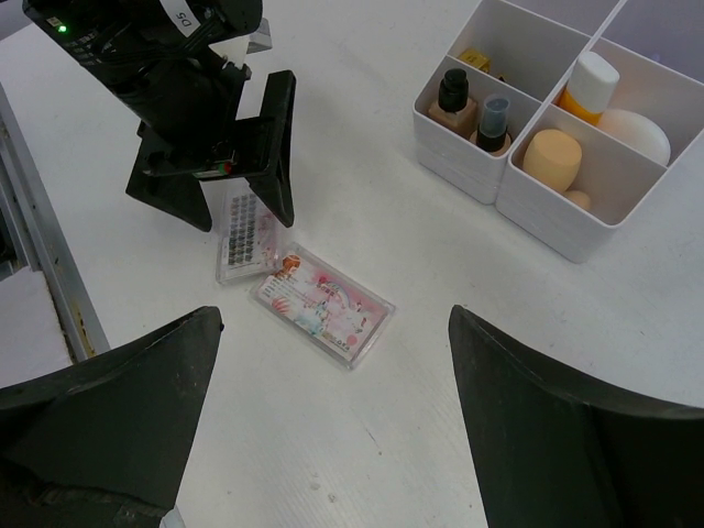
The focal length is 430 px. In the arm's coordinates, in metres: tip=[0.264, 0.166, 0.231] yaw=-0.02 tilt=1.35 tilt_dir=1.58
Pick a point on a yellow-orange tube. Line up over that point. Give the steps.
Yellow-orange tube: at (589, 89)
Going straight down, the gripper lands at: (381, 409)
Error right in the picture ~ 0.157 m
Error up in the picture ~ 0.191 m
Picture right, in the arm's axes = (cos(yaw), sin(yaw)) = (cos(-0.02), sin(-0.02)) = (1.000, -0.020)
Picture up, in the arm's axes = (-sin(yaw), cos(yaw)) = (0.020, 1.000)
Move = error right * picture right + error up * picture up = 0.157 * (1.000, -0.020) + 0.191 * (0.020, 1.000) = (0.161, 0.188) m
Goal = tip + move = (0.264, 0.166) + (0.161, 0.188) = (0.425, 0.354) m
Length of the move = sqrt(0.161**2 + 0.188**2) = 0.248 m
Already lined up (within 0.02 m)? 0.248 >= 0.02, so no
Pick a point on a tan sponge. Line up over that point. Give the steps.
Tan sponge: at (552, 157)
Going straight down, the gripper lands at: (381, 409)
Error right in the picture ~ 0.136 m
Error up in the picture ~ 0.161 m
Picture right, in the arm's axes = (cos(yaw), sin(yaw)) = (cos(-0.02), sin(-0.02)) = (1.000, -0.020)
Picture up, in the arm's axes = (-sin(yaw), cos(yaw)) = (0.020, 1.000)
Move = error right * picture right + error up * picture up = 0.136 * (1.000, -0.020) + 0.161 * (0.020, 1.000) = (0.139, 0.158) m
Goal = tip + move = (0.264, 0.166) + (0.139, 0.158) = (0.403, 0.324) m
Length of the move = sqrt(0.139**2 + 0.158**2) = 0.210 m
Already lined up (within 0.02 m)? 0.210 >= 0.02, so no
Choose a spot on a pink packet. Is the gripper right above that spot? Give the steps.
Pink packet: at (325, 305)
Going straight down, the gripper lands at: (381, 409)
Error right in the picture ~ -0.045 m
Error up in the picture ~ 0.083 m
Picture right, in the arm's axes = (cos(yaw), sin(yaw)) = (cos(-0.02), sin(-0.02)) = (1.000, -0.020)
Picture up, in the arm's axes = (-sin(yaw), cos(yaw)) = (0.020, 1.000)
Move = error right * picture right + error up * picture up = -0.045 * (1.000, -0.020) + 0.083 * (0.020, 1.000) = (-0.043, 0.084) m
Goal = tip + move = (0.264, 0.166) + (-0.043, 0.084) = (0.221, 0.250) m
Length of the move = sqrt((-0.043)**2 + 0.084**2) = 0.094 m
Lined up (within 0.02 m)? 0.094 >= 0.02, so no
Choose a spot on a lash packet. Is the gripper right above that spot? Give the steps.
Lash packet: at (244, 235)
Going straight down, the gripper lands at: (381, 409)
Error right in the picture ~ -0.127 m
Error up in the picture ~ 0.160 m
Picture right, in the arm's axes = (cos(yaw), sin(yaw)) = (cos(-0.02), sin(-0.02)) = (1.000, -0.020)
Picture up, in the arm's axes = (-sin(yaw), cos(yaw)) = (0.020, 1.000)
Move = error right * picture right + error up * picture up = -0.127 * (1.000, -0.020) + 0.160 * (0.020, 1.000) = (-0.124, 0.163) m
Goal = tip + move = (0.264, 0.166) + (-0.124, 0.163) = (0.140, 0.329) m
Length of the move = sqrt((-0.124)**2 + 0.163**2) = 0.205 m
Lined up (within 0.02 m)? 0.205 >= 0.02, so no
